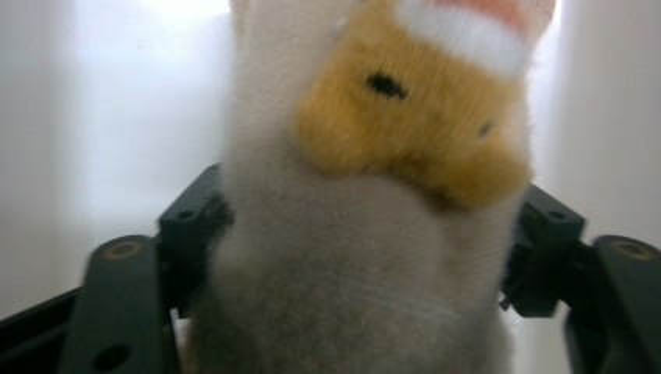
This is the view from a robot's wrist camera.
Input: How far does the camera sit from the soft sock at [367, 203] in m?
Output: 0.063 meters or so.
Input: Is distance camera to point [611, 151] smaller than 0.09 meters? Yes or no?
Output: No.
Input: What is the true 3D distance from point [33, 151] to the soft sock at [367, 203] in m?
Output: I get 0.113 meters.
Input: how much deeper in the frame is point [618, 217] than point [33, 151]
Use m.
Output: That's about 0.053 meters.
